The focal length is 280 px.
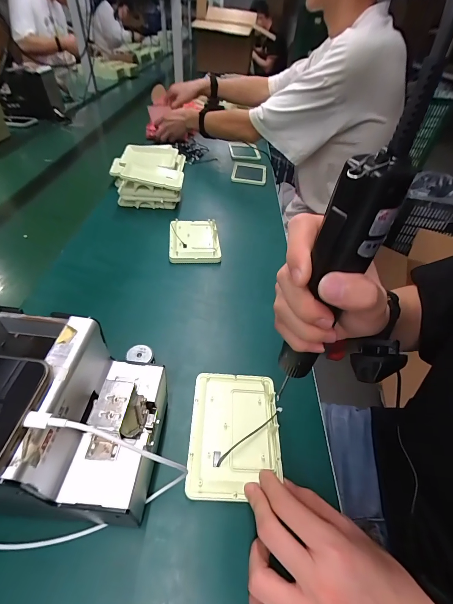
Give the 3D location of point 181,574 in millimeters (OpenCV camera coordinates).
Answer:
(-39, 234, 243)

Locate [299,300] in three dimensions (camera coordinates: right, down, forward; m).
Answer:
(0.054, -0.001, 0.209)

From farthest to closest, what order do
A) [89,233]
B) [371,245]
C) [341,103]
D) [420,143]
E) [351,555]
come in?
[420,143]
[341,103]
[89,233]
[351,555]
[371,245]

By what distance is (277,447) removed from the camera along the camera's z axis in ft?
1.02

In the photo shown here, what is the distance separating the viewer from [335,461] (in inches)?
17.60

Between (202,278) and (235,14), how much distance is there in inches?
88.55

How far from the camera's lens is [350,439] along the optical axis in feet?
1.53

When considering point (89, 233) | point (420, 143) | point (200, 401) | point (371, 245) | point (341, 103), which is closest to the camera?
point (371, 245)

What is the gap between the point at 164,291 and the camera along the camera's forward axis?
1.555ft

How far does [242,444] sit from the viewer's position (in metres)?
0.30

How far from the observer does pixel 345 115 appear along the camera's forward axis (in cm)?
69.4

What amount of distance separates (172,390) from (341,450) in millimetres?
299

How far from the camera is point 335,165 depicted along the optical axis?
2.597 ft

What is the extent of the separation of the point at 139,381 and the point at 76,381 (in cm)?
5.7

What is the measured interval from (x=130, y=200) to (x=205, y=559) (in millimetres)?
641

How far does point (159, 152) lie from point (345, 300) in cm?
73.6

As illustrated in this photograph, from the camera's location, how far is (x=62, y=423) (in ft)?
0.59

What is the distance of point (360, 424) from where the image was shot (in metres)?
0.48

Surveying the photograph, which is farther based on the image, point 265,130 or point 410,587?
point 265,130

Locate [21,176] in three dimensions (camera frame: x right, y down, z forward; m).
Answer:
(-0.649, -0.396, 0.893)

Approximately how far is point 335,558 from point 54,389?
236 mm

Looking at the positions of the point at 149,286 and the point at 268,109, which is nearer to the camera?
the point at 149,286

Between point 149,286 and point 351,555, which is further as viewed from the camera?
point 149,286
